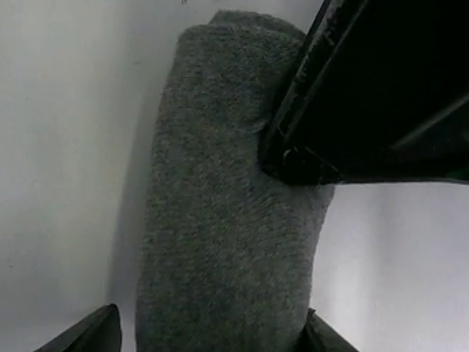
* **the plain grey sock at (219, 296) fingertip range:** 3.0cm
